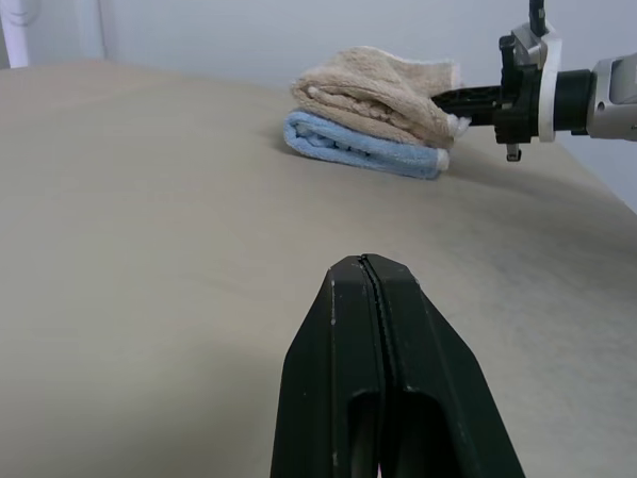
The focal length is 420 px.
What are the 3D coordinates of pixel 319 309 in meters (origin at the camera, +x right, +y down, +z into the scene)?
(0.000, 0.012, 0.073)

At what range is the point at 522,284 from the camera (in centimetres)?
24.3

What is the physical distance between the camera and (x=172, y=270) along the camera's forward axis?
21.7 cm

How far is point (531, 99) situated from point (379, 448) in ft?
1.107

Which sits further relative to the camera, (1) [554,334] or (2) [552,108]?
(2) [552,108]

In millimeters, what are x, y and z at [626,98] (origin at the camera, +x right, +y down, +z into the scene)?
(219, -100, 295)

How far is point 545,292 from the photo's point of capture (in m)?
0.239

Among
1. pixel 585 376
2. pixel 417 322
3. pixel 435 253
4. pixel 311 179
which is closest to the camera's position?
pixel 417 322

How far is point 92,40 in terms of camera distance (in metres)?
0.874

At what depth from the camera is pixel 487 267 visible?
0.838 feet

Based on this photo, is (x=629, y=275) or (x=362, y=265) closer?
(x=362, y=265)

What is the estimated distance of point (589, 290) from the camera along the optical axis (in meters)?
0.246

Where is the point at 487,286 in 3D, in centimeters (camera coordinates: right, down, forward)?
(9.5, 2.7, 23.7)

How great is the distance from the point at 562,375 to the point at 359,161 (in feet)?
0.828

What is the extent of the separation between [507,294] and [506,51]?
0.695ft

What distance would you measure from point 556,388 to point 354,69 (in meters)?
0.323

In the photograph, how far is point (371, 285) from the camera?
77 mm

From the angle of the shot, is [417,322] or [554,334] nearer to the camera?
[417,322]

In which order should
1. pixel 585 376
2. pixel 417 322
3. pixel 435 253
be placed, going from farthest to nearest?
1. pixel 435 253
2. pixel 585 376
3. pixel 417 322

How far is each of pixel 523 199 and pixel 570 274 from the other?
0.117m

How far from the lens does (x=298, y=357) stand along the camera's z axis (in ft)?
0.214

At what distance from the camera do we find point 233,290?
207mm

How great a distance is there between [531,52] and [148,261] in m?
0.316
